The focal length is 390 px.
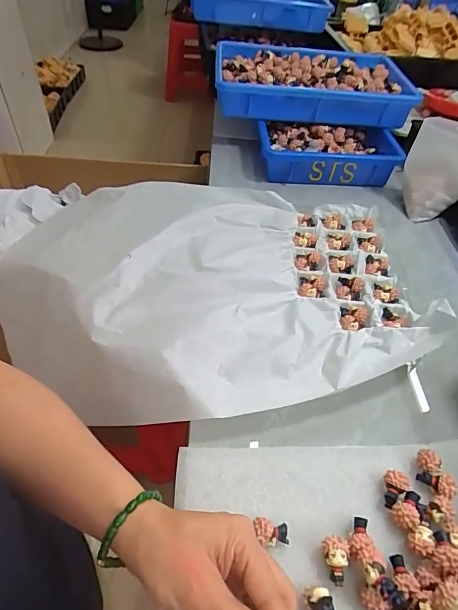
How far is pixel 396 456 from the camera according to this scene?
1.203 ft

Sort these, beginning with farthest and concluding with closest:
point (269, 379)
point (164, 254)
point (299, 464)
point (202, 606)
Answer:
1. point (164, 254)
2. point (269, 379)
3. point (299, 464)
4. point (202, 606)

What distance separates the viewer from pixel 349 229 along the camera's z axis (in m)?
0.569

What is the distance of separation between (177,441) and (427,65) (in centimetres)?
120.2

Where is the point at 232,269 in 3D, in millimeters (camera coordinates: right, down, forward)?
(5, -44, 480)

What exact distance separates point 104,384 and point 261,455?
6.62 inches

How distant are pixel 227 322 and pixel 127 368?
0.115 meters

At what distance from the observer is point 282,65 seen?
76.2 cm

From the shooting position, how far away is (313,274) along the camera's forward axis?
0.495 metres

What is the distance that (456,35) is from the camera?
1034 mm

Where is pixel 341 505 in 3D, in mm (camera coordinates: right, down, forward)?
(97, 173, 333)

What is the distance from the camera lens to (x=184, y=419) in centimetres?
35.2

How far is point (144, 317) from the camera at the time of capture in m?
0.422

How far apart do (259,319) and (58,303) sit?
0.773 ft

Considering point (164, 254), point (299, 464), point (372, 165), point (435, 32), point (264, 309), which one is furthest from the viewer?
point (435, 32)

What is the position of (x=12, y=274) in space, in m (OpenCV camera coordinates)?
(-0.281, -0.040, 0.502)

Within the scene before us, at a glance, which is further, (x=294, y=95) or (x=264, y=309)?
(x=294, y=95)

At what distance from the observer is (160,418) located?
362 mm

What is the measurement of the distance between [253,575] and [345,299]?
0.322 meters

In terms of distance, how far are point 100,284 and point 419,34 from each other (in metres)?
1.165

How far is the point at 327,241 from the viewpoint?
54.1cm

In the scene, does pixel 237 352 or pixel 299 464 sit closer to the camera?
pixel 299 464
